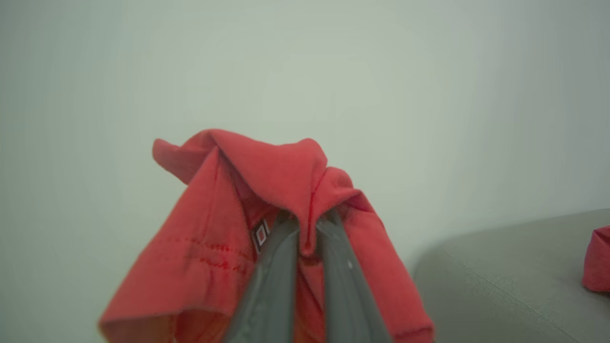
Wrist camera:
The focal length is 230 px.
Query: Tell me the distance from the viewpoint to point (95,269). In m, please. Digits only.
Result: 0.476
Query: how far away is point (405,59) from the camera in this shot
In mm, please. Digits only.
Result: 513
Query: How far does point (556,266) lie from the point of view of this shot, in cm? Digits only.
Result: 47.8
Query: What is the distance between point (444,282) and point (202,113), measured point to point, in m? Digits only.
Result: 0.680
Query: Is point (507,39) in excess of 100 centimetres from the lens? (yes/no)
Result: no
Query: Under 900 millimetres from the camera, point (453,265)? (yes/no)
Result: yes
